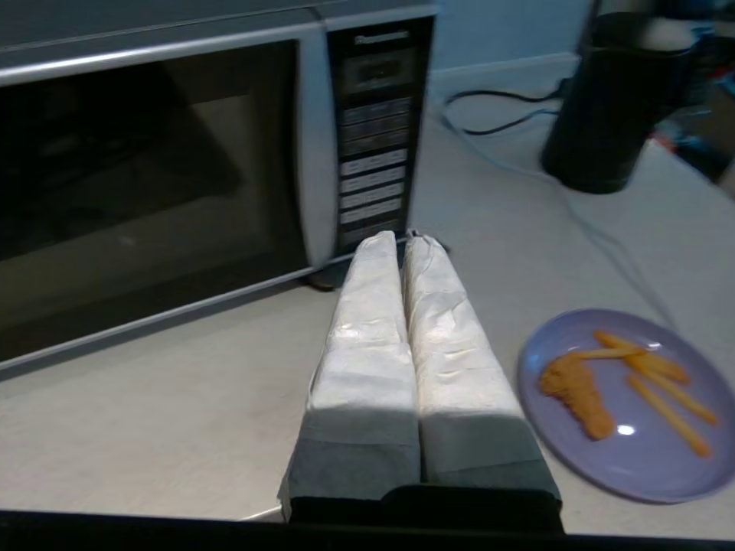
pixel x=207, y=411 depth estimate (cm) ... 44.8
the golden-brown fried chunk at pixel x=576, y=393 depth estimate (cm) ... 48.2
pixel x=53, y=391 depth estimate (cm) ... 44.8
